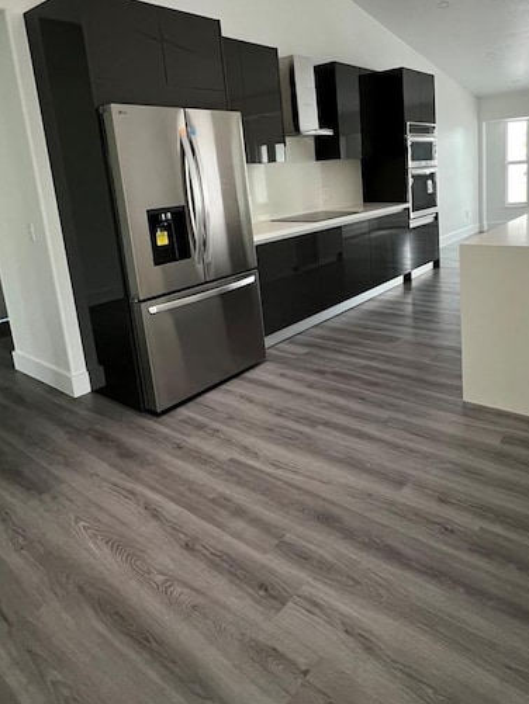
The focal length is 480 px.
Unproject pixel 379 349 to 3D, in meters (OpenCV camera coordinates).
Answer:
(0.87, -0.04, 3.59)

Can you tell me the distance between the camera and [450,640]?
1.51 metres

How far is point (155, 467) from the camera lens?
2574mm

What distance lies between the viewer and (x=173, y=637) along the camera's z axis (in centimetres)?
171

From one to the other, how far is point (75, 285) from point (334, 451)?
77.3 inches

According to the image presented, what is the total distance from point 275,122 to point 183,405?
232cm

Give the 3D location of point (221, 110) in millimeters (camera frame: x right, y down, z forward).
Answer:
(-271, -1543, 2908)

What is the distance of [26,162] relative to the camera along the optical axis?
3.01 metres

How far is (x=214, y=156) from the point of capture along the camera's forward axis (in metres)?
2.87

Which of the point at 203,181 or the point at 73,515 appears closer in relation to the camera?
the point at 73,515

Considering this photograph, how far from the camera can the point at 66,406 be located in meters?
3.35

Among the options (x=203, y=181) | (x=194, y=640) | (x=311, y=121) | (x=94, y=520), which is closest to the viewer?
(x=194, y=640)

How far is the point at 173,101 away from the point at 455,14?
3764 mm

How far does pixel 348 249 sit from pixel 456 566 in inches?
119

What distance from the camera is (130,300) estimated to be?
281 cm

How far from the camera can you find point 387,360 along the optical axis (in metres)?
3.38

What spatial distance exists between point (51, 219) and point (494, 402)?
2.83 metres

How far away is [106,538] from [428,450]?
1.41 metres

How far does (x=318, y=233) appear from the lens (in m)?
3.92

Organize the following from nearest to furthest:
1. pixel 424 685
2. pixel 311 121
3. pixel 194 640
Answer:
pixel 424 685 < pixel 194 640 < pixel 311 121

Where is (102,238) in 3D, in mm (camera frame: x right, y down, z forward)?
(-902, -674, 2837)

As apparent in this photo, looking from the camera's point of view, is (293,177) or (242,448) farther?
(293,177)

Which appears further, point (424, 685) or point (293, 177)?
point (293, 177)
